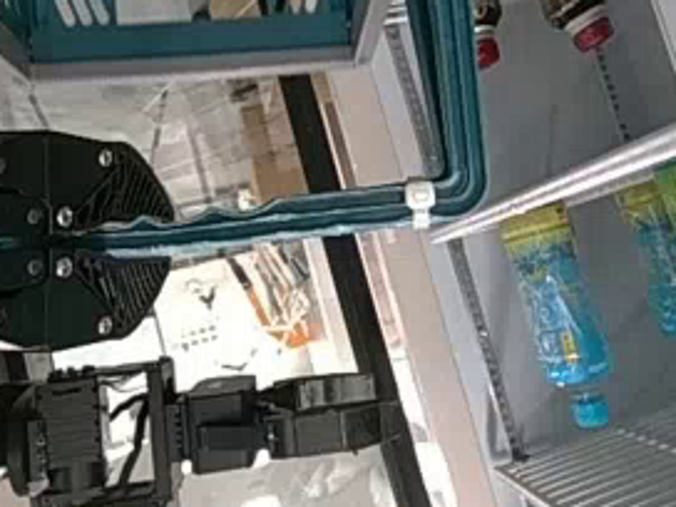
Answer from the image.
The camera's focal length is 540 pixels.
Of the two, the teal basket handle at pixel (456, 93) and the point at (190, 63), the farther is the point at (190, 63).
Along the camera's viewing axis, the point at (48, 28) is 35.0 cm out.
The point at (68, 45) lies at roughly 35.4 cm from the camera.
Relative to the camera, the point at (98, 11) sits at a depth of 35.6 cm.
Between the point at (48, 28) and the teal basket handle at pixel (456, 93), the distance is 29.5 cm.
